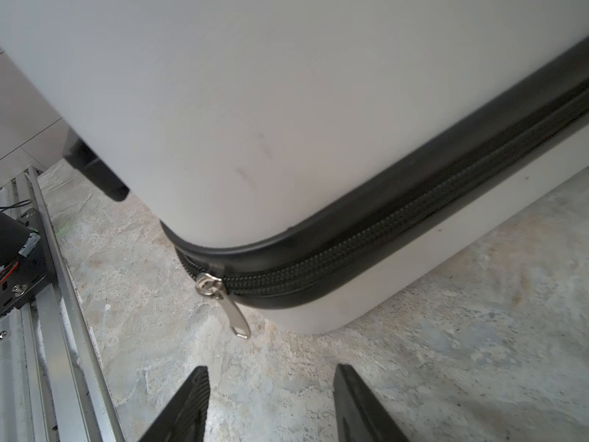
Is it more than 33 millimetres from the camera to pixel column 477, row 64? Yes
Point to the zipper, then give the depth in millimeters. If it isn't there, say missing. column 369, row 244, 95 millimetres
